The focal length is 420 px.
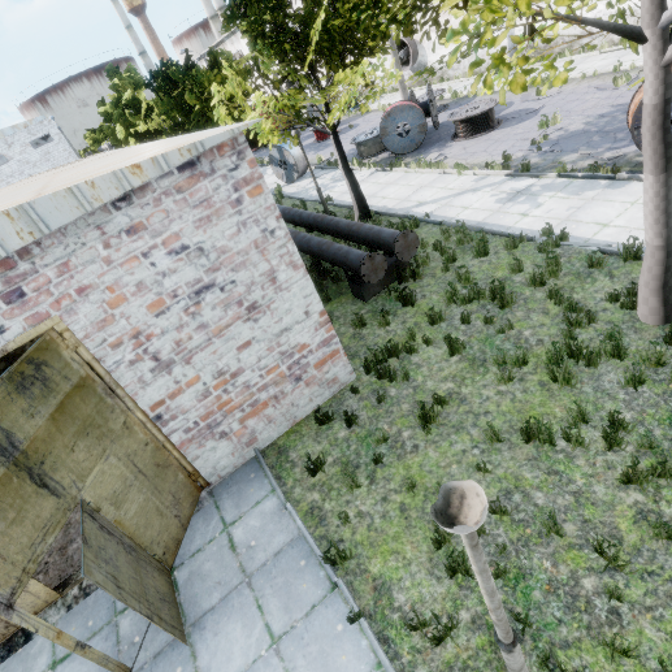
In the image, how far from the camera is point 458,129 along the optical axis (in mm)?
17711

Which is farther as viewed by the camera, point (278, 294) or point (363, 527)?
point (278, 294)

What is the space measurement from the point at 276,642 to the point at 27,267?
5623 millimetres

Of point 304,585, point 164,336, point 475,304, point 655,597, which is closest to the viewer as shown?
point 655,597

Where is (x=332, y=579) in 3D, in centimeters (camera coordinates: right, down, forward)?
(-6, 316, 548)

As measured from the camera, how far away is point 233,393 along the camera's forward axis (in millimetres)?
7152

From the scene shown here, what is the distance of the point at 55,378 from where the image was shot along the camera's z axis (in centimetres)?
524

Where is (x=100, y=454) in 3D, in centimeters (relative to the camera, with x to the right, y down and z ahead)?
(-328, 164, 566)

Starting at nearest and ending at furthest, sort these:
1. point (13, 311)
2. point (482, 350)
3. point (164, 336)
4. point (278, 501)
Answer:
point (13, 311) < point (164, 336) < point (278, 501) < point (482, 350)

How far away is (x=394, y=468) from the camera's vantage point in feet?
21.6

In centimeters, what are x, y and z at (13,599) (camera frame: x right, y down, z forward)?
(-344, 281, 433)

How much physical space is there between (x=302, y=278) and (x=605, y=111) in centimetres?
1397

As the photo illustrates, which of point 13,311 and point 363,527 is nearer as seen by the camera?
point 13,311

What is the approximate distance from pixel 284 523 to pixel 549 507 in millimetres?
3745

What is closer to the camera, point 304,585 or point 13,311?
point 13,311

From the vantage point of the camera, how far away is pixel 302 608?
5.47 metres

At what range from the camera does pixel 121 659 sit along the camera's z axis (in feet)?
18.9

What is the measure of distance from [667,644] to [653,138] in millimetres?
5607

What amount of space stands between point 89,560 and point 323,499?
3.26 metres

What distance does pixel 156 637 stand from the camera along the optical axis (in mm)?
5827

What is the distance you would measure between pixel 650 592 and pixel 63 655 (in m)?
7.75

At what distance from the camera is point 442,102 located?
958 inches

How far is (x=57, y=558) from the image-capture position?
7469mm
